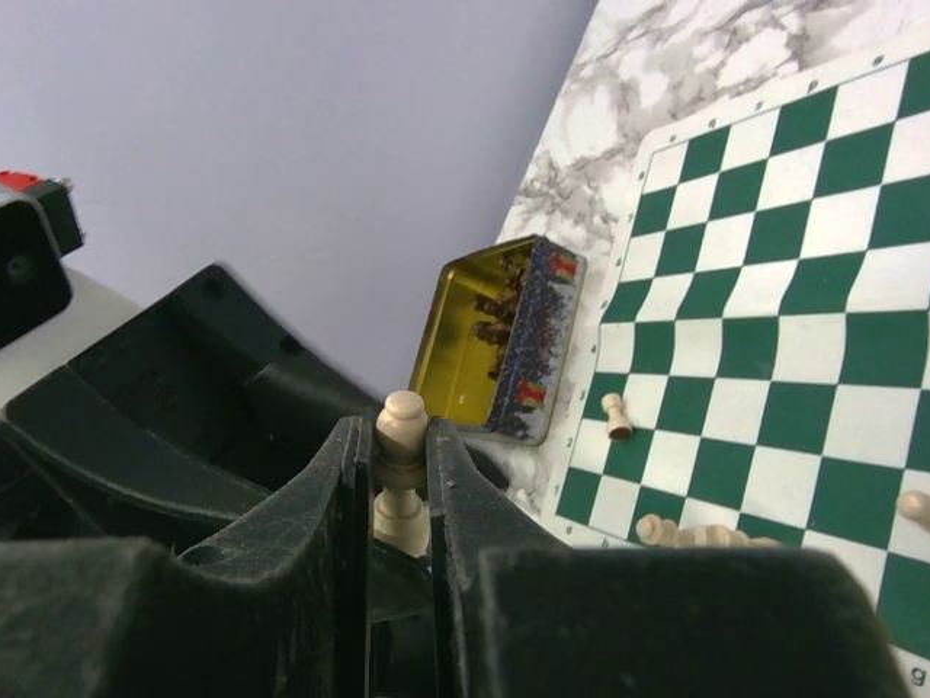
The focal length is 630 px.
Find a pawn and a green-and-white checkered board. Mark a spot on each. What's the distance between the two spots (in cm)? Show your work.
Pawn: pixel (619, 428), depth ≈ 42.2 cm
Green-and-white checkered board: pixel (817, 342), depth ≈ 33.0 cm
Gap across the image ≈ 9.5 cm
Depth gap = 42.2 − 33.0 = 9.2 cm
Total distance = √(gap across the image² + depth gap²) = √(9.5² + 9.2²) = 13.2 cm
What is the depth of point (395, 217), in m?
0.72
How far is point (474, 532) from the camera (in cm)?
8.0
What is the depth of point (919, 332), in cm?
28.7
